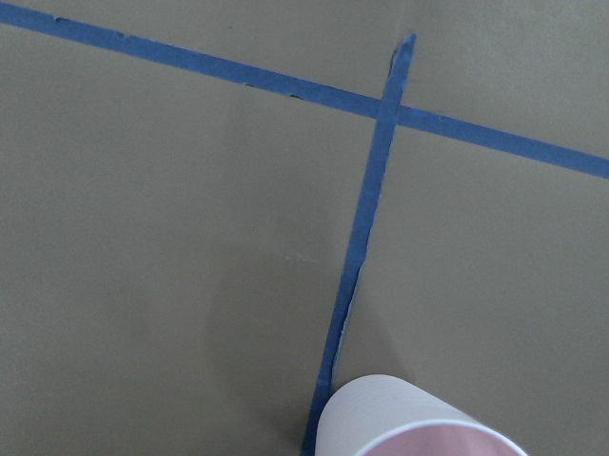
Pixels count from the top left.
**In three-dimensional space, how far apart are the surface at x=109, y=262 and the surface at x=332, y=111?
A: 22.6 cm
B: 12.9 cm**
B

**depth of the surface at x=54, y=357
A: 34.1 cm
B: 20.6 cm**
B

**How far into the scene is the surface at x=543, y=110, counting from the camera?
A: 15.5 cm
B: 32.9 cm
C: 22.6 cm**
C

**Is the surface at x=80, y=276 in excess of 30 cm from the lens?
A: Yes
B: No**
B

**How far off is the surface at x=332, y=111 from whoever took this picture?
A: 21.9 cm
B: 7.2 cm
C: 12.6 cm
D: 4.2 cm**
A

